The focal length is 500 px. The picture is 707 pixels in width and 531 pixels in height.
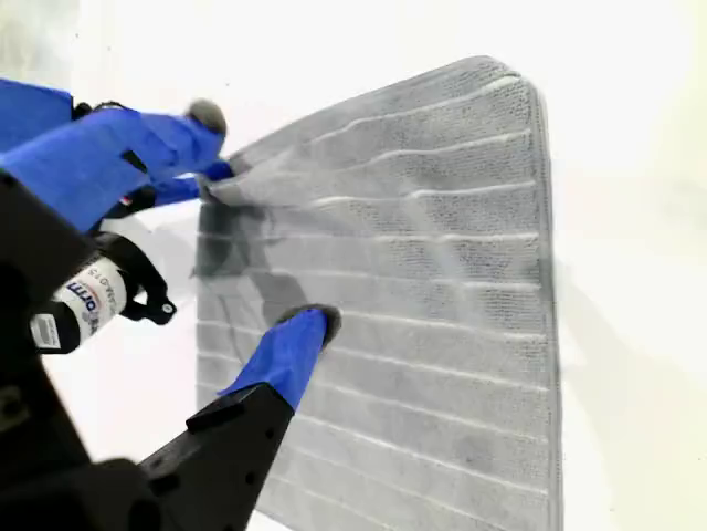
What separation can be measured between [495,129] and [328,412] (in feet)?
0.648

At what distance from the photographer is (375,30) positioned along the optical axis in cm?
29.6

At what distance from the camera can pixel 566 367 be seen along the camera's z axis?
23.1cm

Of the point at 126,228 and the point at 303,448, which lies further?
the point at 126,228

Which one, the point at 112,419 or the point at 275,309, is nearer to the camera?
the point at 275,309

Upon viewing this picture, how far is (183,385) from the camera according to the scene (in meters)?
0.423

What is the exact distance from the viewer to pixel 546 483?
237 millimetres

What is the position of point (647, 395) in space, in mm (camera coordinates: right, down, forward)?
(122, 55, 211)

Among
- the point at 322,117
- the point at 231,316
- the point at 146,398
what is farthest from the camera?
the point at 146,398

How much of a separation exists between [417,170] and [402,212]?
0.024 meters

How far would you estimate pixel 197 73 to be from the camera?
1.333ft

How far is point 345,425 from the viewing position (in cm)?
31.3

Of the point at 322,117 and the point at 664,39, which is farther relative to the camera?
the point at 322,117

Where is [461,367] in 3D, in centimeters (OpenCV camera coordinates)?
(5.5, 5.4, 26.4)

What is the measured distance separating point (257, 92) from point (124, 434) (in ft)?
1.148

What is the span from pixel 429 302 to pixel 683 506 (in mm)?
141

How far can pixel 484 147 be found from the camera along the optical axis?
25.2cm

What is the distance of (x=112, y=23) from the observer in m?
0.494

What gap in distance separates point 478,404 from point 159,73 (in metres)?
0.382

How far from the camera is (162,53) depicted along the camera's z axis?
437 mm

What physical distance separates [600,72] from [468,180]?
0.074 metres

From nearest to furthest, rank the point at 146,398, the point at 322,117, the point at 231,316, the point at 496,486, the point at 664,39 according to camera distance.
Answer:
the point at 664,39 → the point at 496,486 → the point at 322,117 → the point at 231,316 → the point at 146,398

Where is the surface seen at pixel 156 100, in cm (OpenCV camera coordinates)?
(-17.8, -14.6, 44.4)
